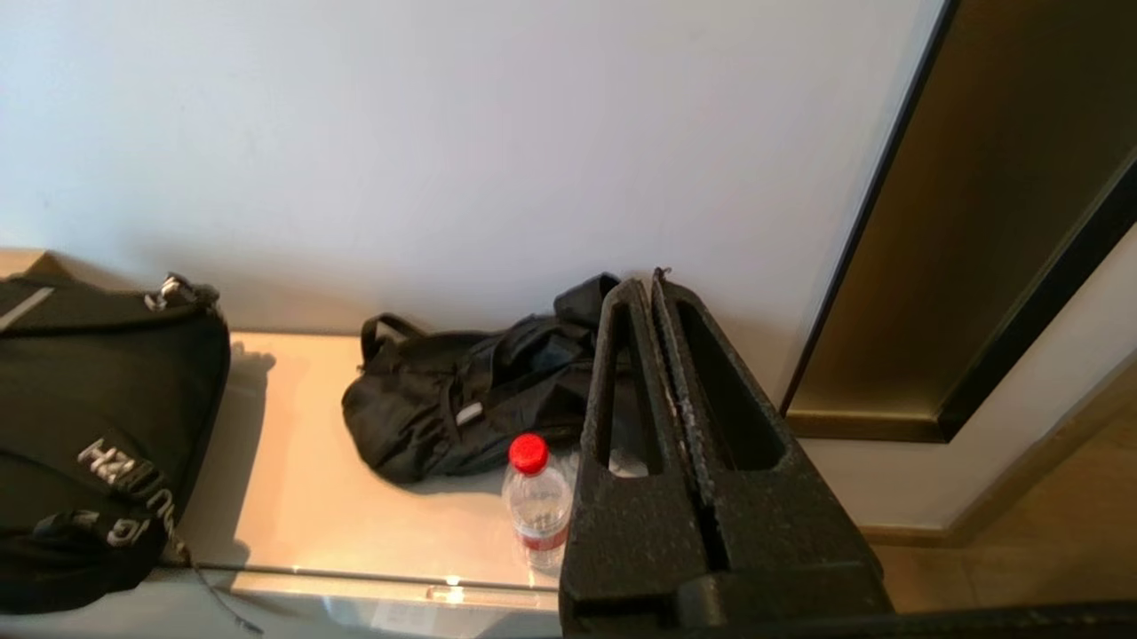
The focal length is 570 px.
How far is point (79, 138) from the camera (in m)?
0.666
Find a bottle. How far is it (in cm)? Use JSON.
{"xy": [535, 491], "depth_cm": 51.5}
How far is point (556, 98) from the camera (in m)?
0.588
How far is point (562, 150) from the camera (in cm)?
63.1
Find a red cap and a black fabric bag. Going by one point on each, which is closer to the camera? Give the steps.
Red cap: at (527, 449), depth ≈ 48.7 cm
Black fabric bag: at (112, 356), depth ≈ 62.7 cm
Depths: 48.7 < 62.7
Closer: red cap
